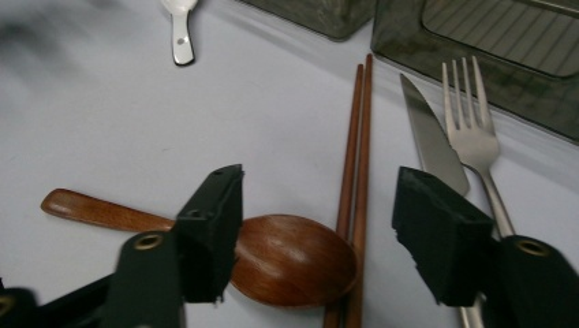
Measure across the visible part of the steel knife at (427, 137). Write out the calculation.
True span ≈ 2.0 cm
Endpoints: (415, 144), (443, 129)
Apparent span = sqrt((443 - 415)^2 + (144 - 129)^2) = 32 px
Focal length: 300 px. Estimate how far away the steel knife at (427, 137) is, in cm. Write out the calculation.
Distance = focal length * true span / apparent span = 300 * 2.0 / 32 = 18.8 cm
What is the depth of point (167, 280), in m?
0.054
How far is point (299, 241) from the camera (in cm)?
13.9
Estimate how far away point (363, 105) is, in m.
0.194
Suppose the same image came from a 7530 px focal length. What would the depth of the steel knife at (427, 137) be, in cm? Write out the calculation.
Distance = focal length * true span / apparent span = 7530 * 2.0 / 32 = 470.6 cm
